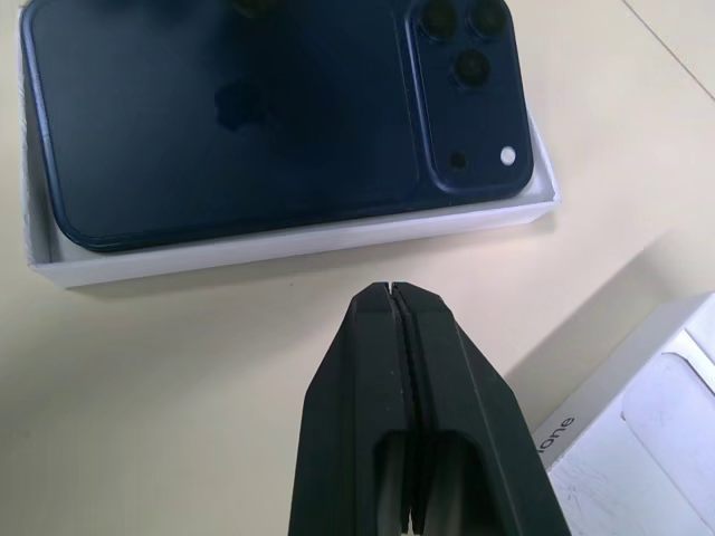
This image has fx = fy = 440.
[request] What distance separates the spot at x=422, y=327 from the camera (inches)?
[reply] I'd say 2.8 inches.
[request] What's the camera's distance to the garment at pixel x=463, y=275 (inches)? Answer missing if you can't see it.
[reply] missing
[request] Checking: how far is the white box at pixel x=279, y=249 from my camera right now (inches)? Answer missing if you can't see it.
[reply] Depth: 5.6 inches.
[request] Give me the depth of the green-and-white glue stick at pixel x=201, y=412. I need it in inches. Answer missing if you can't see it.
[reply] missing
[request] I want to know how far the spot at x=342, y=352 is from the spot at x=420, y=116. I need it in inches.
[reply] Roughly 4.0 inches in a straight line.
